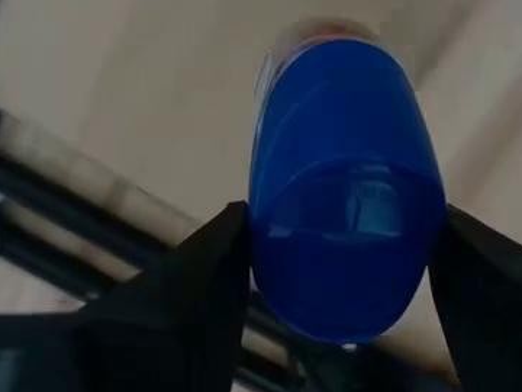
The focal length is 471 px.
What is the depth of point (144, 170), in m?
0.29
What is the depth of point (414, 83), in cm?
30.4
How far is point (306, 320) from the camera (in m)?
0.10
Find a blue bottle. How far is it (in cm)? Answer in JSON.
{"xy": [342, 224], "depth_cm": 8.9}
